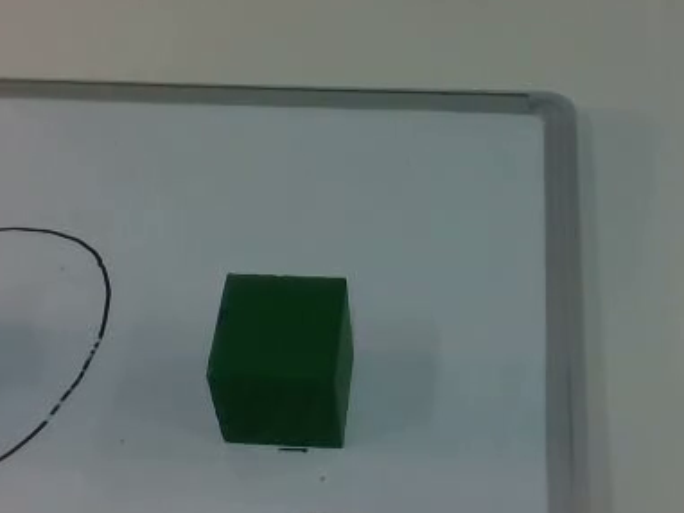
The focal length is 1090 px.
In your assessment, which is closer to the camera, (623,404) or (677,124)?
(623,404)

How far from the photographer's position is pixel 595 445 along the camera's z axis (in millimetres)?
425

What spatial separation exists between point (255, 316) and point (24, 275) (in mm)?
147

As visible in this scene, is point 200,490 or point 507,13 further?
point 507,13

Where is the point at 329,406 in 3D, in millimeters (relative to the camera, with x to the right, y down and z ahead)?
(-5, 56, 408)

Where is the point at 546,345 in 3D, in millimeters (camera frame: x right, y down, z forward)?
(87, 38, 458)

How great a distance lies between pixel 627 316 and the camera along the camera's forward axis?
1.540ft

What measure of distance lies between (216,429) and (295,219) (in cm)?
12.2

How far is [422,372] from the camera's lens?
1.489ft

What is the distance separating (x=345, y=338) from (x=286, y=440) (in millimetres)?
48

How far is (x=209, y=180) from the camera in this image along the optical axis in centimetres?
54.5

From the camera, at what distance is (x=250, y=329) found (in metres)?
0.409

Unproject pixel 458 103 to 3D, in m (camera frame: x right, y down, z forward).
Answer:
(0.061, -0.080, 0.572)

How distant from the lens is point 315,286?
42.1 cm

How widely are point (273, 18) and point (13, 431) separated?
11.65 inches

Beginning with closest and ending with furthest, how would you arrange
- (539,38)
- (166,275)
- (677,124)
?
(166,275)
(677,124)
(539,38)

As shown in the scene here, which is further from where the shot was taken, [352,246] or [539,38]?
[539,38]

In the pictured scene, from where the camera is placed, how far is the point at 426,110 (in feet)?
1.868

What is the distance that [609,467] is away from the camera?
1.371ft

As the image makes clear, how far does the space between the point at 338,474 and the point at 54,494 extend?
0.109 metres

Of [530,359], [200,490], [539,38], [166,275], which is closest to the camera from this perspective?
[200,490]

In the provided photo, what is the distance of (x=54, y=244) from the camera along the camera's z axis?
521 millimetres

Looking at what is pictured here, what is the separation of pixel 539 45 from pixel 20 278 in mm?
301
